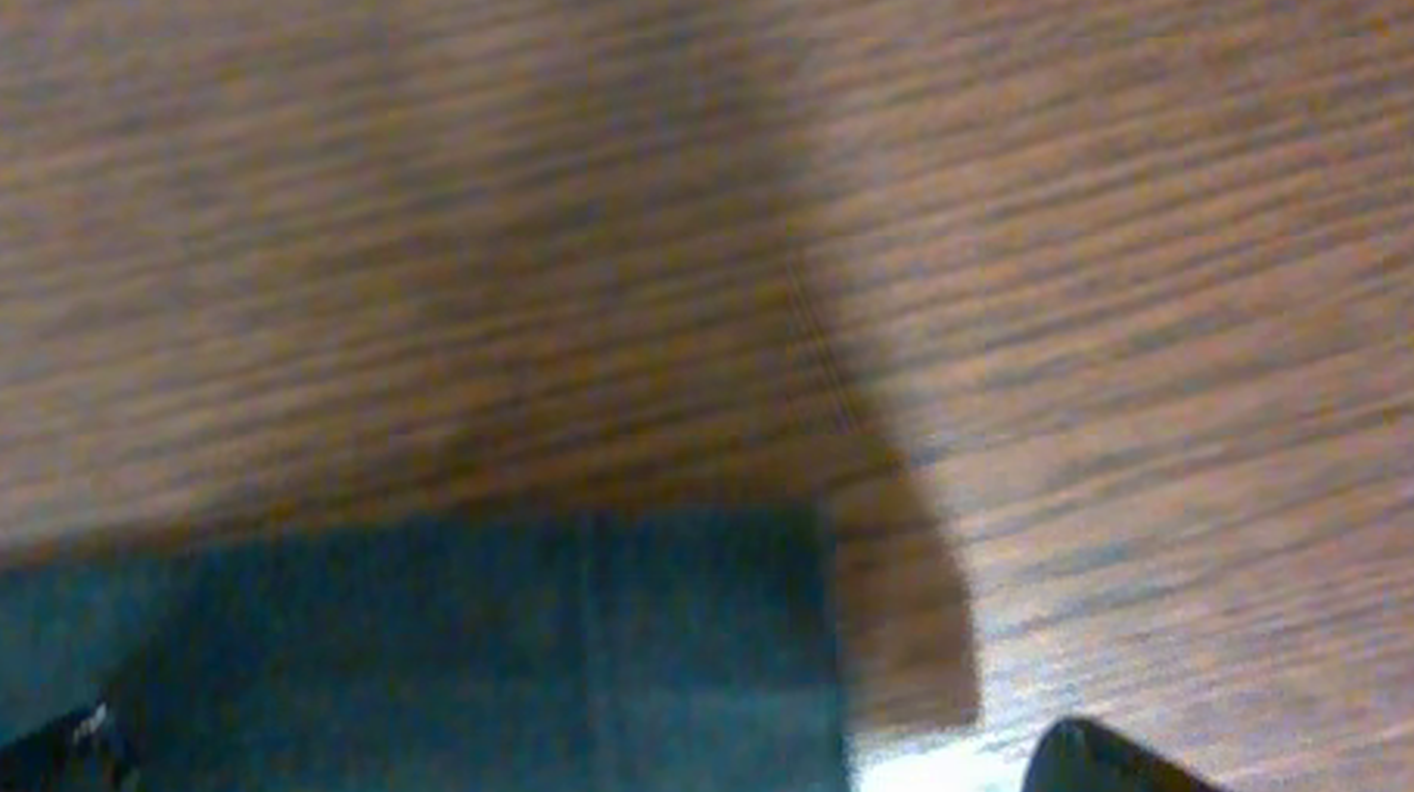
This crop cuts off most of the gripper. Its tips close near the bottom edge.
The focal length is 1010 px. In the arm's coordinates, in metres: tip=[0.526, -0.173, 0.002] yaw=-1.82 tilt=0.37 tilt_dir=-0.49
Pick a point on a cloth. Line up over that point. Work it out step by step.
Cloth: pixel (486, 719)
Where the gripper would land: (570, 735)
Gap right in the picture ≈ -0.009 m
Gap up in the picture ≈ 0.002 m
Picture right, in the arm's axes = (cos(yaw), sin(yaw)) = (cos(-1.82), sin(-1.82)) = (-0.247, -0.969)
Picture up, in the arm's axes = (-sin(yaw), cos(yaw)) = (0.969, -0.247)
Move = gap right × picture right + gap up × picture up = -0.009 × (-0.247, -0.969) + 0.002 × (0.969, -0.247) = (0.004, 0.008) m
New position = tip + move = (0.526, -0.173) + (0.004, 0.008) = (0.530, -0.165) m
Distance to move = √(0.004² + 0.008²) = 0.009 m
Lined up before moving (within 0.02 m)? 0.009 < 0.02, so yes
